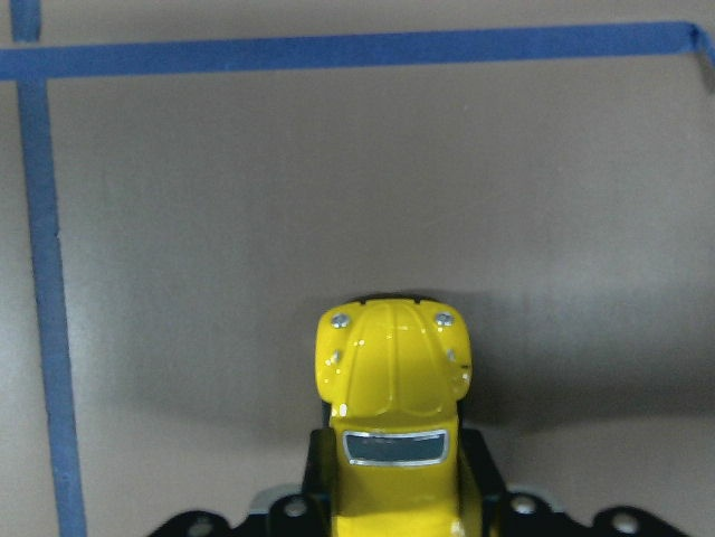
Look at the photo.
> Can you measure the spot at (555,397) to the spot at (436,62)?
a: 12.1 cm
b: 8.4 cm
a
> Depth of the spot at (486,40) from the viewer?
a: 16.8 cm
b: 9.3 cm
a
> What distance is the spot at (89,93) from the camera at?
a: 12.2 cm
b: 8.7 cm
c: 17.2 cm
c
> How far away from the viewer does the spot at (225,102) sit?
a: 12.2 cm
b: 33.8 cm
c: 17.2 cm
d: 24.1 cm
c
